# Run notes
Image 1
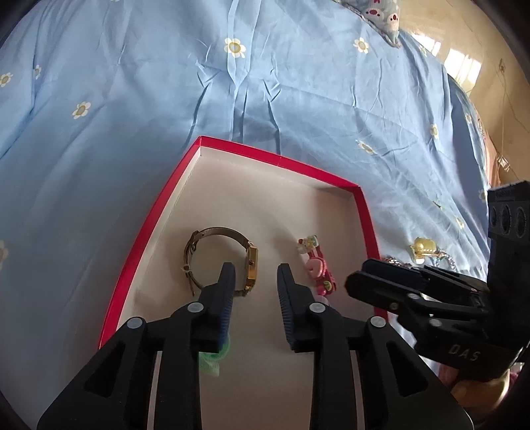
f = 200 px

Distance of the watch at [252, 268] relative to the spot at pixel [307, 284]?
2.3 inches.
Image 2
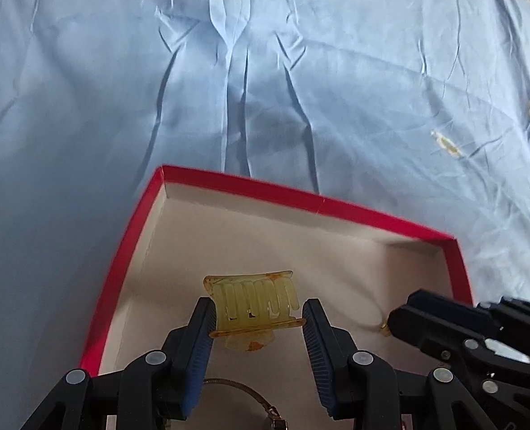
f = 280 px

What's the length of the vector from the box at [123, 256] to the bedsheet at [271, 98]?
8.3 inches.
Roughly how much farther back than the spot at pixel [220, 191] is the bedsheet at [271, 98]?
4.0 inches.
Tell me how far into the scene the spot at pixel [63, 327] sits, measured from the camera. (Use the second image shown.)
4.3 inches.
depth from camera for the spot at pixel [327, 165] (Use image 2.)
8.5 inches.
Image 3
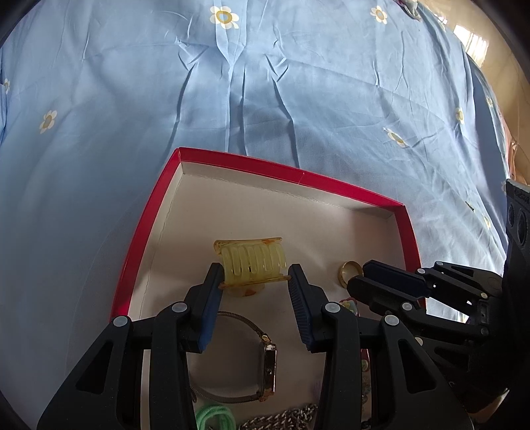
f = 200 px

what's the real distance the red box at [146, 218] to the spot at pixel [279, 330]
4.2 inches.
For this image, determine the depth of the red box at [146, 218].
4.3 inches.
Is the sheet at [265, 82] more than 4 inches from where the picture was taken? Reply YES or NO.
YES.
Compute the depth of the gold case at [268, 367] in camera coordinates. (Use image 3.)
3.4 inches.
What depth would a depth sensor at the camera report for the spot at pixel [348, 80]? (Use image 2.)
11.4 inches.
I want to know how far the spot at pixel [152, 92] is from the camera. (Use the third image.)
8.4 inches.
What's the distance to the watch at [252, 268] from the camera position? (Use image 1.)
5.8 inches.
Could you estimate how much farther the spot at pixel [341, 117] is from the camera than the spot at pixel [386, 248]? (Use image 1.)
5.9 inches.
